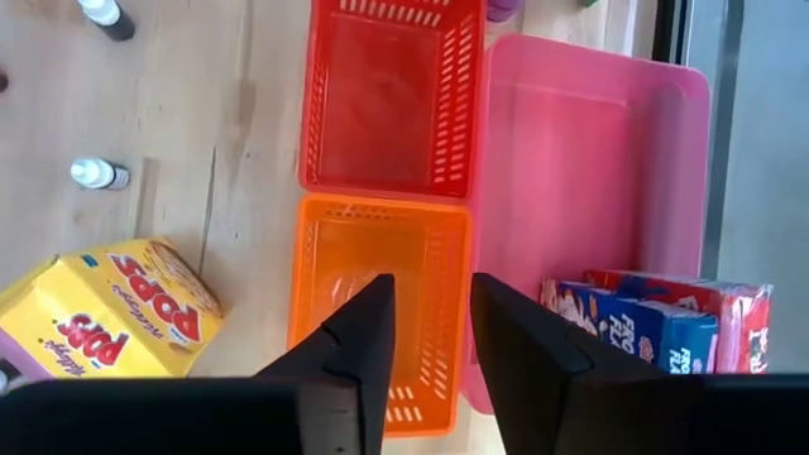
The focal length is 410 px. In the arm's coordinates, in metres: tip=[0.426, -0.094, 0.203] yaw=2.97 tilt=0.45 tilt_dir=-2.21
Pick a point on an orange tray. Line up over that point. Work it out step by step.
Orange tray: pixel (419, 291)
Spot straight below the gripper: (358, 261)
Gap right in the image: about 0.048 m
Gap up in the image: about -0.024 m
Image right, in the arm's axes = (cos(yaw), sin(yaw)) = (cos(2.97), sin(2.97)) = (-0.985, 0.171)
Image up, in the arm's axes = (-sin(yaw), cos(yaw)) = (-0.171, -0.985)
Move = gap right * image right + gap up * image up = 0.048 * (-0.985, 0.171) + (-0.024) * (-0.171, -0.985) = (-0.043, 0.032) m
New position = tip + move = (0.426, -0.094) + (-0.043, 0.032) = (0.383, -0.062) m
Length of the move = sqrt((-0.043)^2 + 0.032^2) = 0.054 m
Lined up before moving (within 0.02 m)? 0.054 >= 0.02, so no
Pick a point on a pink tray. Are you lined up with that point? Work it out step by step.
Pink tray: pixel (594, 190)
Spot straight below the gripper: (358, 261)
Gap right in the image: about 0.209 m
Gap up in the image: about 0.062 m
Image right, in the arm's axes = (cos(yaw), sin(yaw)) = (cos(2.97), sin(2.97)) = (-0.985, 0.171)
Image up, in the arm's axes = (-sin(yaw), cos(yaw)) = (-0.171, -0.985)
Move = gap right * image right + gap up * image up = 0.209 * (-0.985, 0.171) + 0.062 * (-0.171, -0.985) = (-0.216, -0.025) m
New position = tip + move = (0.426, -0.094) + (-0.216, -0.025) = (0.210, -0.119) m
Length of the move = sqrt((-0.216)^2 + (-0.025)^2) = 0.217 m
Lined up (within 0.02 m)? 0.217 >= 0.02, so no
